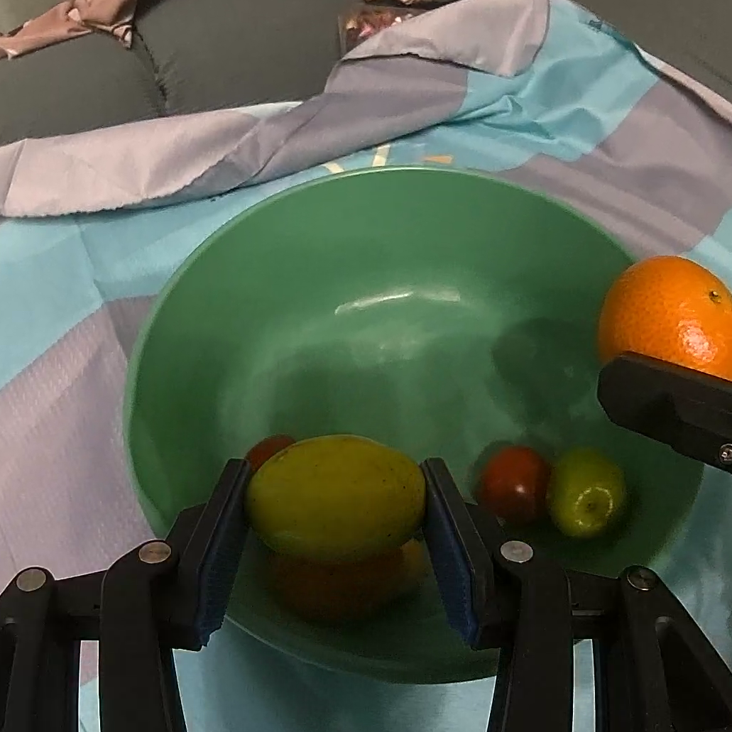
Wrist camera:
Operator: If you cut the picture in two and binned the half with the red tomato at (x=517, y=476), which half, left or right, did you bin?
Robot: Right
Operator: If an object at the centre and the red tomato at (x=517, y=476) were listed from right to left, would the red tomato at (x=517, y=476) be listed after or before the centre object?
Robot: Before
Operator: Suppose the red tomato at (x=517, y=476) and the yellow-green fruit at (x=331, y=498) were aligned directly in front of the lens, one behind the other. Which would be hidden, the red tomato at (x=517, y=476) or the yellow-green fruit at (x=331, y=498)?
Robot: The red tomato
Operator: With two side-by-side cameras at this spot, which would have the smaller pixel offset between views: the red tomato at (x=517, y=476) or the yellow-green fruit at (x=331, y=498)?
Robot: The red tomato
